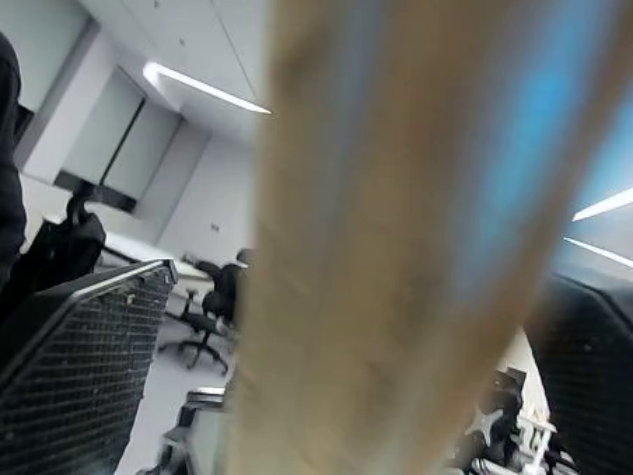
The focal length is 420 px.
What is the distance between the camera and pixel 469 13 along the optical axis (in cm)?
4.7

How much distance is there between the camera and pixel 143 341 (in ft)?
0.280

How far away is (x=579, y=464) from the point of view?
0.071 meters

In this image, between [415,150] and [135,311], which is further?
[135,311]

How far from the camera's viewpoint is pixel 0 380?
0.053 metres

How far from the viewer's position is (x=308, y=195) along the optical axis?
0.200ft

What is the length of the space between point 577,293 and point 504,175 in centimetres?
2.9

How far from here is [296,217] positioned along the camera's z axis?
0.213 feet

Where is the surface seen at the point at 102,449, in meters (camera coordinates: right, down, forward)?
(-0.036, 0.035, 0.072)

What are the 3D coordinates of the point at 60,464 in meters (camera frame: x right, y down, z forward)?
(-0.037, 0.033, 0.062)

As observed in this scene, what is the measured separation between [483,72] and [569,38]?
0.035 feet

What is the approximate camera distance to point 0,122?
2.651ft

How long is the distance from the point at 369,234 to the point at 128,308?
0.160 ft

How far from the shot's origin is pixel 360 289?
0.222 ft

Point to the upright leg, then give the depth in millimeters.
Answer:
(411, 128), 52 millimeters
